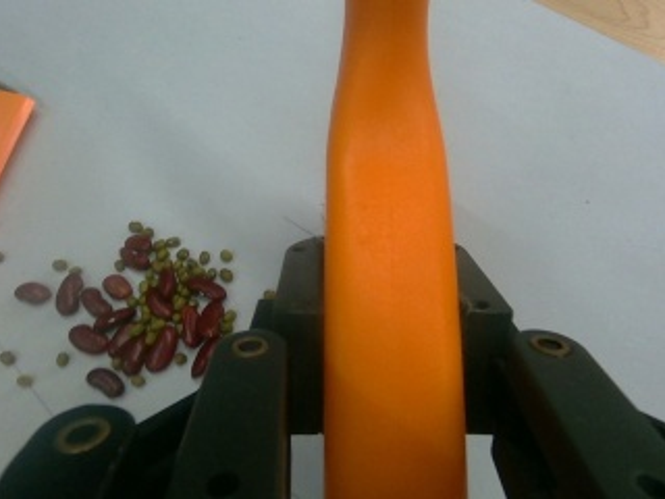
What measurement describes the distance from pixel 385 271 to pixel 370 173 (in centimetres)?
1.9

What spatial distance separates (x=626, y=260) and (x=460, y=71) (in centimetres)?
11.7

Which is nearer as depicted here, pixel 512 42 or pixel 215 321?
pixel 215 321

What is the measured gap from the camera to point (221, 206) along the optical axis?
0.618 feet

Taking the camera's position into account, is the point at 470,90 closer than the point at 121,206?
No

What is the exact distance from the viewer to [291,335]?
79 mm

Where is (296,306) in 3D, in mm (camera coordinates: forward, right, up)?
(80, -6, -10)

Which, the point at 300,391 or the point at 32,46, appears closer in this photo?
the point at 300,391

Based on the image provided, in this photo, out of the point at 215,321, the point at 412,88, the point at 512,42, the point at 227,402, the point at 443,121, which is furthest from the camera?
the point at 512,42

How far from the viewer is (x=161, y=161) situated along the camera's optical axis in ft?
0.66

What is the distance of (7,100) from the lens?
0.21 meters

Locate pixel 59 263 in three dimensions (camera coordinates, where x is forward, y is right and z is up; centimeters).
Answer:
(17.5, -10.7, -0.5)

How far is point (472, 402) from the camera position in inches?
3.14

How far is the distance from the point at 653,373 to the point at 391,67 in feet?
0.47

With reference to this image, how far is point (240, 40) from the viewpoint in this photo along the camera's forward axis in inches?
9.29

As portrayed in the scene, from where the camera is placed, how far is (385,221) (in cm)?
8.2

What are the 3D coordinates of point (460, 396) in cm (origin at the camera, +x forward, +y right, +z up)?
(7.3, 2.1, -2.4)

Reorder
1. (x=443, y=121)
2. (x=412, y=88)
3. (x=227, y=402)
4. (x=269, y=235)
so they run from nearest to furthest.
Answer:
(x=227, y=402), (x=412, y=88), (x=269, y=235), (x=443, y=121)

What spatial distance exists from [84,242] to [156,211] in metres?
0.03

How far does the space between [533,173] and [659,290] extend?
0.07 meters

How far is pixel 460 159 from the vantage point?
7.84 inches

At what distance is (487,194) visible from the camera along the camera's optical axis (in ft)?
0.62

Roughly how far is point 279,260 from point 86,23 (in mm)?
182
